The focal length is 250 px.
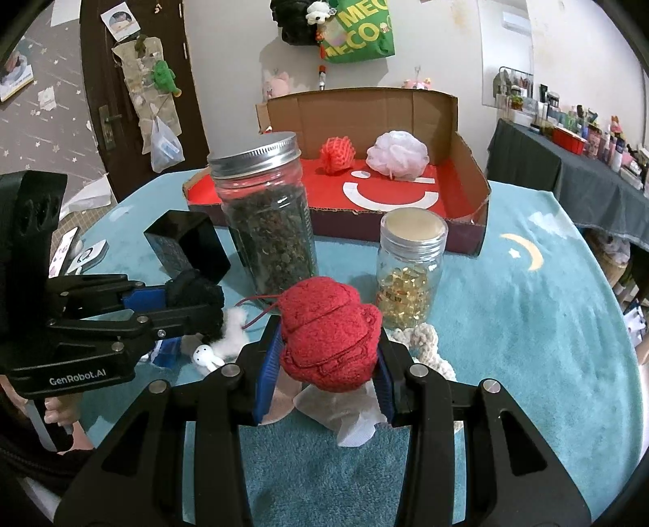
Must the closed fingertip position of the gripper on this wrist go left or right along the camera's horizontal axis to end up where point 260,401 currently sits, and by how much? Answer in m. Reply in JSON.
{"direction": "left", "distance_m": 0.021}

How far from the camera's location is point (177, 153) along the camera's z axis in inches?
45.33

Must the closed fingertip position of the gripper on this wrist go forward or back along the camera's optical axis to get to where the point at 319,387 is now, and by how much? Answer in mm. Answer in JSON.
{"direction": "back", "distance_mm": 42}

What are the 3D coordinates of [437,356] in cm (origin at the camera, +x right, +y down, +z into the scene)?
(6.7, 5.7, 12.7)

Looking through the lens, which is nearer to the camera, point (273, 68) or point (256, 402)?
point (256, 402)

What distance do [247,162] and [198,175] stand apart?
0.804ft

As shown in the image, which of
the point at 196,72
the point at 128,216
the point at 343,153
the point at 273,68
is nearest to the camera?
the point at 343,153

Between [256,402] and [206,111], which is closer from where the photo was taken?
[256,402]

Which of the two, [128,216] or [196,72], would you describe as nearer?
[128,216]

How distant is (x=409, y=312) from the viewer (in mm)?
156

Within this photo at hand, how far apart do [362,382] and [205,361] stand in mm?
114

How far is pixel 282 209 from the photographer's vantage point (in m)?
0.143

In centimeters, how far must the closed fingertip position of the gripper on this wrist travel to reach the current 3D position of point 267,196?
7.8

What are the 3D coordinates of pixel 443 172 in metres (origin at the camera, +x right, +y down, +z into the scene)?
(0.197, -0.141, 0.359)

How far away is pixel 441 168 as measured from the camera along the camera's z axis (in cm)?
38.0

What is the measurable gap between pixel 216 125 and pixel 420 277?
1792 mm

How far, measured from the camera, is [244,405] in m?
0.064

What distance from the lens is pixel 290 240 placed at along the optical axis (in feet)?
0.513

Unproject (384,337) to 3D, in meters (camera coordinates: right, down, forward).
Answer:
(0.025, 0.032, 0.095)

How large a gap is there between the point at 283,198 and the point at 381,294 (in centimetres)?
8.7

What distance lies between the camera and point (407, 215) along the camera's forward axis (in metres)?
0.143

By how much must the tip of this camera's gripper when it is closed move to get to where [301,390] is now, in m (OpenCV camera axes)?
(-0.014, 0.043, 0.006)

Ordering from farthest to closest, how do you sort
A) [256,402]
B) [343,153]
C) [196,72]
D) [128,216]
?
[196,72]
[128,216]
[343,153]
[256,402]

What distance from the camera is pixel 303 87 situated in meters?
1.129

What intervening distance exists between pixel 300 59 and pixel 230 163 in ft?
4.454

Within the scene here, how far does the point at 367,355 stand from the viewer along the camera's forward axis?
0.085 m

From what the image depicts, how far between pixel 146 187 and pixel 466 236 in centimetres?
73.9
